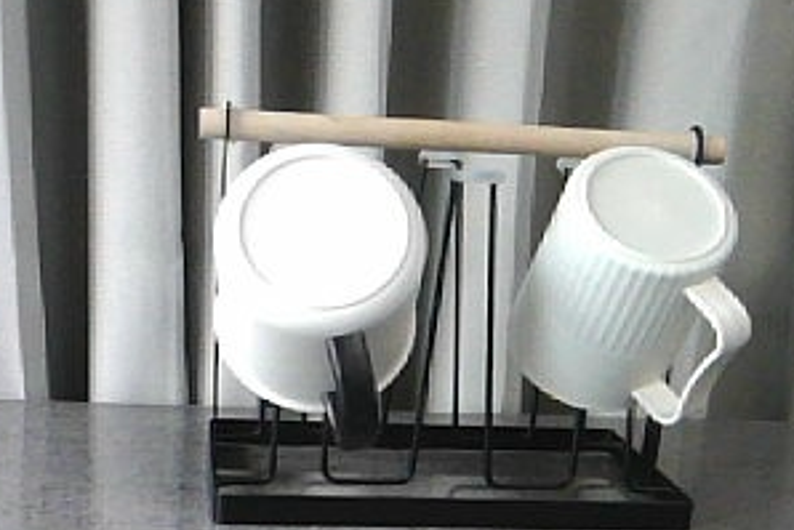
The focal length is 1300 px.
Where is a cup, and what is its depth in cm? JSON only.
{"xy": [619, 286], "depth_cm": 55.4}
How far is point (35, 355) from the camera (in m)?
0.76
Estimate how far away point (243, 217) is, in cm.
52.6
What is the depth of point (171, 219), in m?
0.74
